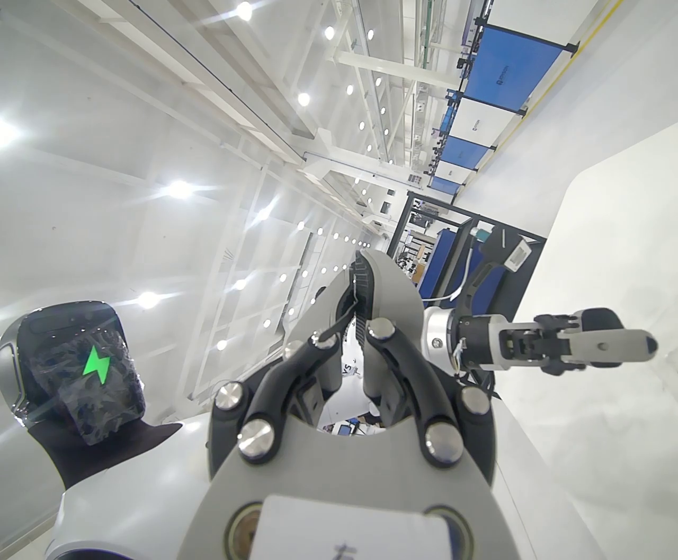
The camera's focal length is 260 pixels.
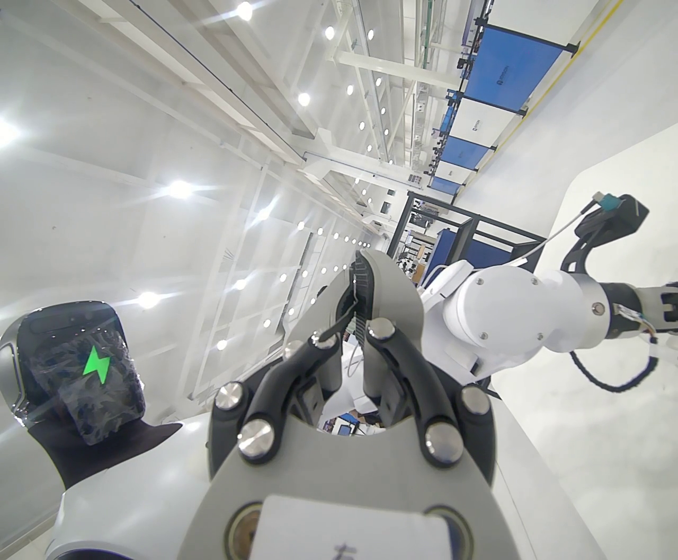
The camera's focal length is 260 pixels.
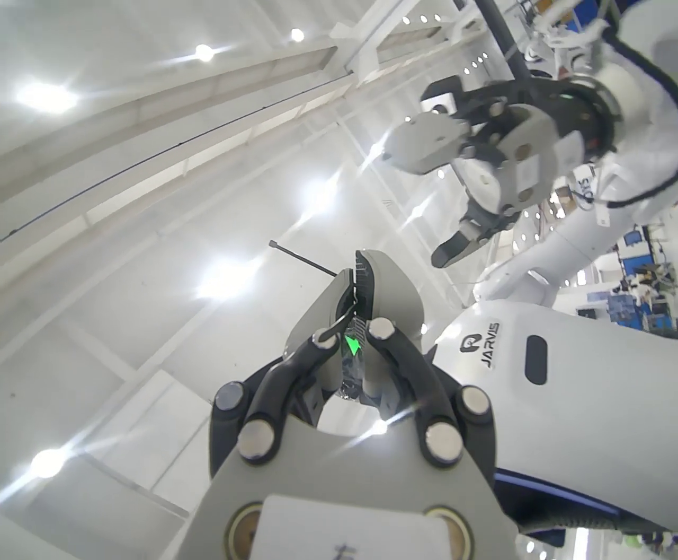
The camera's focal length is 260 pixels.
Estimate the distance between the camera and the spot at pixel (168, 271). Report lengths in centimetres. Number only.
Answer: 395.4
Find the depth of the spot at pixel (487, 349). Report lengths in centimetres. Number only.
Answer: 33.0
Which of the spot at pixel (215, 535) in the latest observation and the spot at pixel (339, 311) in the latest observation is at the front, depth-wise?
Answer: spot at pixel (215, 535) in the latest observation
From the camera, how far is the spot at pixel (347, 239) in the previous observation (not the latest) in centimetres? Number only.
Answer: 677.1
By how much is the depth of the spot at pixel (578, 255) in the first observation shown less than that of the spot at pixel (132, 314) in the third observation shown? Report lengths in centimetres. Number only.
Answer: 316.9
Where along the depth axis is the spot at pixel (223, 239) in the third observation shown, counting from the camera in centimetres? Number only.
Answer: 427.2
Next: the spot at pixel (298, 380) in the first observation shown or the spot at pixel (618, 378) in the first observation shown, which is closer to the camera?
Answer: spot at pixel (298, 380) in the first observation shown
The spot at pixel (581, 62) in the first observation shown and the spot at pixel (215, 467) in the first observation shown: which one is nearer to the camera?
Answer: spot at pixel (215, 467) in the first observation shown
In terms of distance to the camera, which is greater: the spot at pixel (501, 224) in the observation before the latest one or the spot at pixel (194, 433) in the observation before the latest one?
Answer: spot at pixel (501, 224) in the observation before the latest one
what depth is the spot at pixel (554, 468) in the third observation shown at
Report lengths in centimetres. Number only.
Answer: 23.8
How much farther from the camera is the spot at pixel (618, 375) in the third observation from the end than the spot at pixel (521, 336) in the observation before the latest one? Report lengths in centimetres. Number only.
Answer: 13.1
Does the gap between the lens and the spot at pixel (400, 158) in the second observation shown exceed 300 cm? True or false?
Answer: true
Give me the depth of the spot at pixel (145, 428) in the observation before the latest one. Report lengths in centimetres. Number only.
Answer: 36.9
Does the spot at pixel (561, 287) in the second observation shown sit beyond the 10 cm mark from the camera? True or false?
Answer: true
